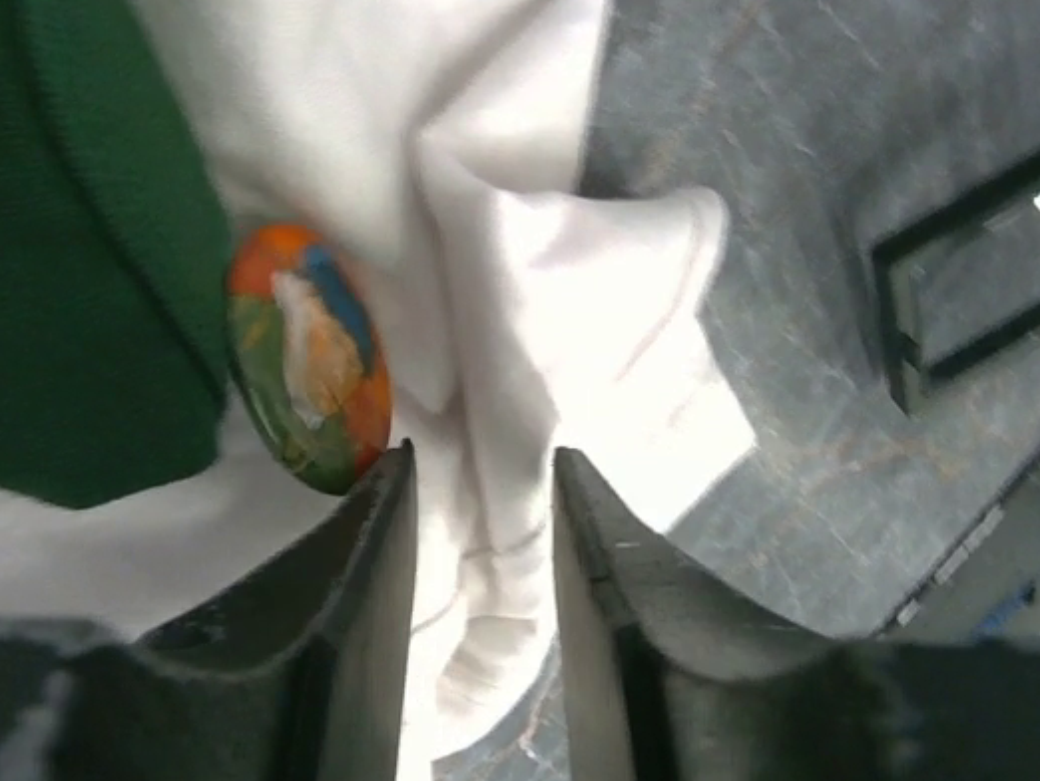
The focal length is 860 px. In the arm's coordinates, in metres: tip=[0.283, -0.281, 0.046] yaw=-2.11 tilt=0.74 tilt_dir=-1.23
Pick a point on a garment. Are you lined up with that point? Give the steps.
Garment: pixel (373, 12)
Going straight down, the gripper lands at: (465, 452)
Error right in the image ≈ -0.011 m
Error up in the image ≈ 0.074 m
Image right, in the arm's axes = (cos(yaw), sin(yaw)) = (cos(-2.11), sin(-2.11)) = (-0.513, -0.858)
Image up, in the arm's axes = (-sin(yaw), cos(yaw)) = (0.858, -0.513)
Move = error right · image right + error up · image up = -0.011 · (-0.513, -0.858) + 0.074 · (0.858, -0.513) = (0.069, -0.029) m
Target = tip + move = (0.283, -0.281) + (0.069, -0.029) = (0.352, -0.310) m
Length of the move = √(0.069² + (-0.029)²) = 0.075 m
Lined up (within 0.02 m)? 0.075 ≥ 0.02, so no
